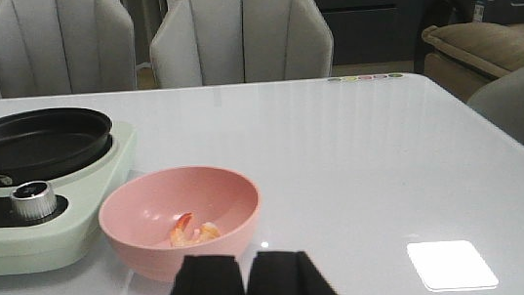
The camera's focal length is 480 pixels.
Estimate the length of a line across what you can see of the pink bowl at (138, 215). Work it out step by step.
Actual size: about 12.6 cm
Opposite edges: (111, 244), (258, 192)
Size in the image = sqrt((258 - 111)^2 + (244 - 192)^2) = 156 px
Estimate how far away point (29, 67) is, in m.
1.672
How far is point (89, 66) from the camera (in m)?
1.736
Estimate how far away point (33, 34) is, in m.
1.664
